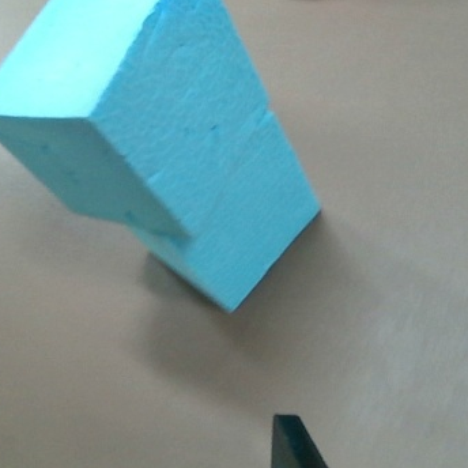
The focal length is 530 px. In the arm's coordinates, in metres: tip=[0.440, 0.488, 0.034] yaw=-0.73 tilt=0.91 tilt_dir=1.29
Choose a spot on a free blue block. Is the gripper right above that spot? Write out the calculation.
Free blue block: pixel (128, 98)
Going straight down, the gripper lands at: (191, 462)
Error right in the image ~ 0.043 m (measured parallel to the ground, though from here the point appears left of the landing spot)
Error up in the image ~ 0.059 m
Image right, in the arm's axes = (cos(yaw), sin(yaw)) = (cos(-0.73), sin(-0.73)) = (0.745, -0.667)
Image up, in the arm's axes = (-sin(yaw), cos(yaw)) = (0.667, 0.745)
Move = error right * image right + error up * image up = 0.043 * (0.745, -0.667) + 0.059 * (0.667, 0.745) = (0.071, 0.015) m
Goal = tip + move = (0.440, 0.488) + (0.071, 0.015) = (0.511, 0.503) m
Distance to move = sqrt(0.071**2 + 0.015**2) = 0.073 m
Lined up (within 0.02 m)? 0.073 >= 0.02, so no
